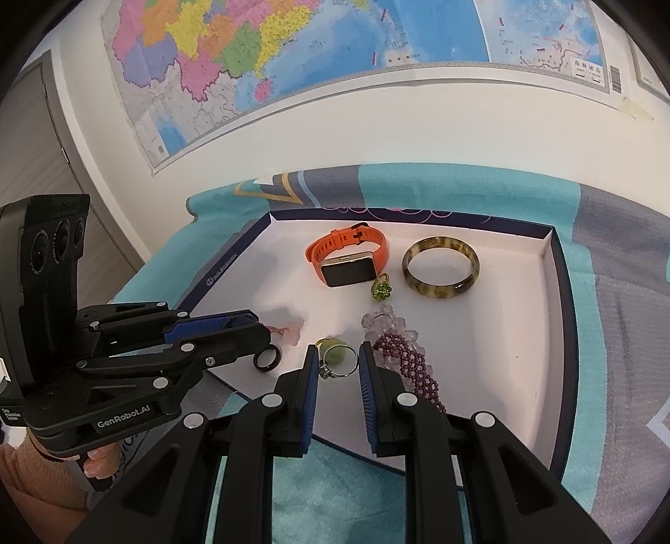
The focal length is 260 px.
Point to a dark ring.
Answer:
[266,359]

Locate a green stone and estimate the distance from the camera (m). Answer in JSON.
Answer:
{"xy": [335, 356], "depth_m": 0.157}

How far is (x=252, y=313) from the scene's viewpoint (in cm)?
15.6

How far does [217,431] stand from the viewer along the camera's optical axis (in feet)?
0.223

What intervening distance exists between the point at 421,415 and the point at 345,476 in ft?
0.257

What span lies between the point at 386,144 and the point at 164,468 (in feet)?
1.040

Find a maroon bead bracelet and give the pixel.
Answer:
[413, 364]

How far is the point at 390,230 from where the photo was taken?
22.7cm

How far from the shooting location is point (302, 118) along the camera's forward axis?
274mm

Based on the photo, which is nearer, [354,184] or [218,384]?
[218,384]

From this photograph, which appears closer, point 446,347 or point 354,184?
point 446,347

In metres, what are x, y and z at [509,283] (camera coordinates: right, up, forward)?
(0.128, 0.004, 0.161)

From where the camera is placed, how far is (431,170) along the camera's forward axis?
239mm

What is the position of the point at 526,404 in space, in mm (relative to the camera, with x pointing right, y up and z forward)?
(106, -65, 104)

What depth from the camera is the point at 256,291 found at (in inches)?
9.33

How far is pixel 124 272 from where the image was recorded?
40.42 inches

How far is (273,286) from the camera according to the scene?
23.4 centimetres

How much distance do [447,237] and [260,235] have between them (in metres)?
0.203

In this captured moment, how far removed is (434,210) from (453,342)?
4.32 inches

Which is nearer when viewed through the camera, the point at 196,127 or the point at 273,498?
the point at 273,498
